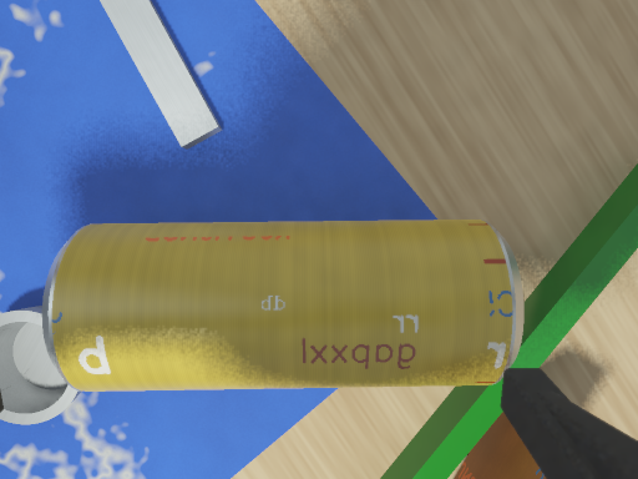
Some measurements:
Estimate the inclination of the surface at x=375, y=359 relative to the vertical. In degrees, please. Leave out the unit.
64
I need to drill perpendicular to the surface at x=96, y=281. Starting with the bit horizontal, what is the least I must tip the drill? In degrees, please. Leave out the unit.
65
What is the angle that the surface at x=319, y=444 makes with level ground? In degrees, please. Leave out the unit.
0
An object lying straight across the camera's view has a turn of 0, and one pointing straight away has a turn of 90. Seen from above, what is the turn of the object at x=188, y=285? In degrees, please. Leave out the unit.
1
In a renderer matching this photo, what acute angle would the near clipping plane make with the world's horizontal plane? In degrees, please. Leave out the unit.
4
